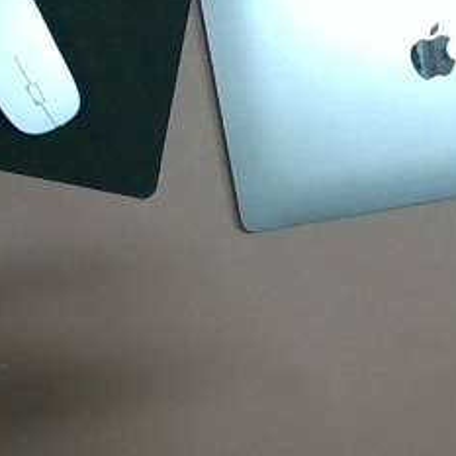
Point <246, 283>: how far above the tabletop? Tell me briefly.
Its height is 0.0 centimetres.
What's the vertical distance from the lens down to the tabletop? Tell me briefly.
It's 55.2 centimetres up.
